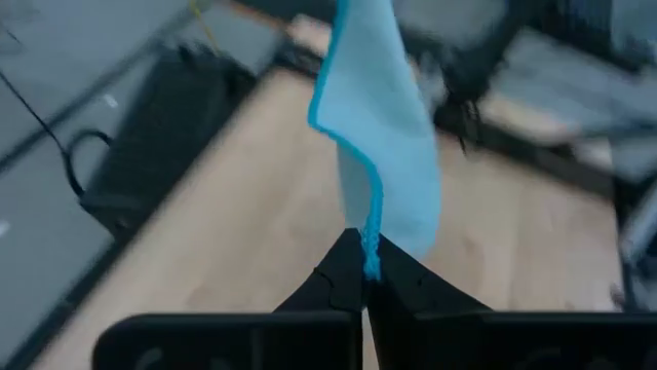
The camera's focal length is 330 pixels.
camera-to-point at (62, 262) distance	124.8 centimeters
which nearer the point at (494, 146) vs the point at (334, 225)	the point at (334, 225)
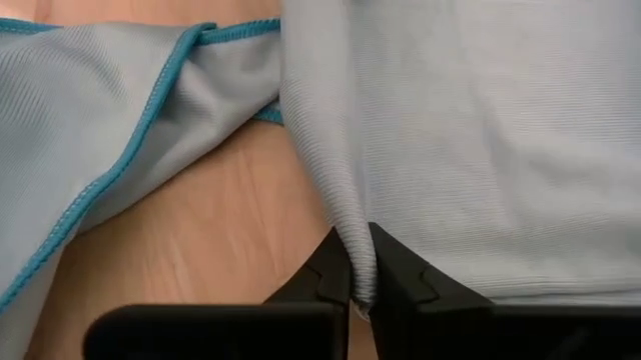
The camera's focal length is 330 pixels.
camera-to-point at (71, 209) distance	10.5 centimeters
